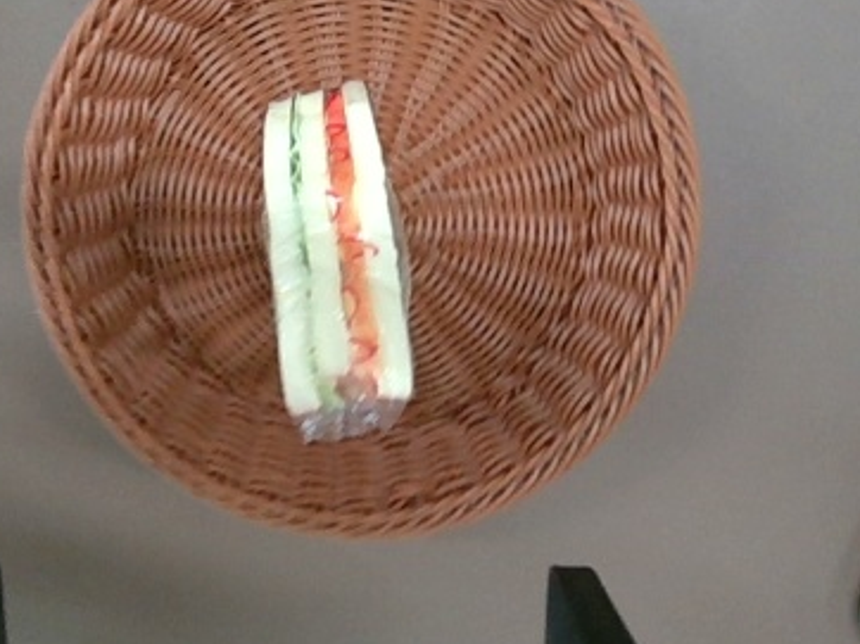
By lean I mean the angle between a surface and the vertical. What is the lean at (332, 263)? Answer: 50 degrees
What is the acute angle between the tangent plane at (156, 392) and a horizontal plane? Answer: 59 degrees
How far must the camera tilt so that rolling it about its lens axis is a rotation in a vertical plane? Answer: 74 degrees
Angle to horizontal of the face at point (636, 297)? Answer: 66 degrees
